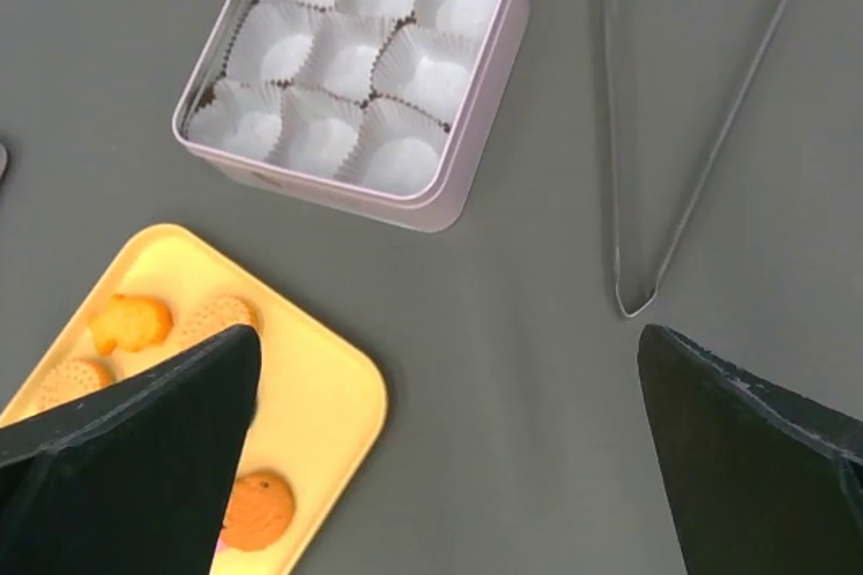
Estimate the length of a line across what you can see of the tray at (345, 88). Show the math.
True span ≈ 19.5 cm
Edges: (225, 7), (499, 98)
Span in pixels = √((499 - 225)² + (98 - 7)²) = 289 px
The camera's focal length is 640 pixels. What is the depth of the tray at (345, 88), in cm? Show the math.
Depth = focal length · true span / span in pixels = 640 · 19.5 / 289 = 43.2 cm
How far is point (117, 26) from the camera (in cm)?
50.6
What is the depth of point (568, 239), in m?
0.379
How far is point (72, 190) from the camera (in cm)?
46.8
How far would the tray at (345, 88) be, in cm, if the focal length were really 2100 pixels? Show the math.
Depth = focal length · true span / span in pixels = 2100 · 19.5 / 289 = 141.7 cm
